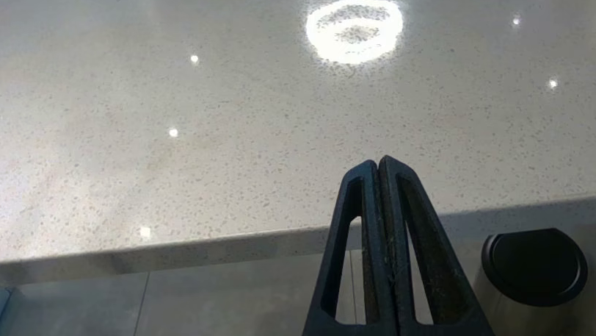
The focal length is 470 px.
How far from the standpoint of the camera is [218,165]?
0.469 meters

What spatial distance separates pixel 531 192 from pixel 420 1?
1.134 feet

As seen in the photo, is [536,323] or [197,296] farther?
[197,296]

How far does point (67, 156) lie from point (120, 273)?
16.1cm

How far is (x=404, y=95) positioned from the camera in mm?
494

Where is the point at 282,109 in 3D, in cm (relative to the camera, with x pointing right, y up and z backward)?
(-1.4, 6.1, -51.0)

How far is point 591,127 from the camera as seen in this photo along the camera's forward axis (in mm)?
418

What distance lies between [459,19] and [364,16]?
4.76 inches

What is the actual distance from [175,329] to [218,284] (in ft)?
0.532

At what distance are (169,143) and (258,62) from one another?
0.156 meters

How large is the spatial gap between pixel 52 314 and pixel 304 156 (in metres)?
1.218

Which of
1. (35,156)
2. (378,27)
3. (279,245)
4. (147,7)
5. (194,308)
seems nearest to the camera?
(279,245)

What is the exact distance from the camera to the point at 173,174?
0.470 m

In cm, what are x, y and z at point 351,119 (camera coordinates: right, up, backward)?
(5.6, 4.9, -48.2)

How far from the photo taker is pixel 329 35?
23.57 inches

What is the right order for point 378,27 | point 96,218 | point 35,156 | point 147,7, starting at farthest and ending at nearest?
point 147,7
point 378,27
point 35,156
point 96,218

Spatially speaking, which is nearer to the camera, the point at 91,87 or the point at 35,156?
the point at 35,156

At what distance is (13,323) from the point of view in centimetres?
136.4

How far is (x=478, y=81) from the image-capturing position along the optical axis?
49.0 cm

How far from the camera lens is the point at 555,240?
0.923 m

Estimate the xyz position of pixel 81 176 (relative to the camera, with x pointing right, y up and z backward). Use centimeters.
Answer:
(-21.5, -0.9, -49.1)

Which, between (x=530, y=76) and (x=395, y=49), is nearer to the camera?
(x=530, y=76)

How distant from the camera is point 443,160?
0.421 m
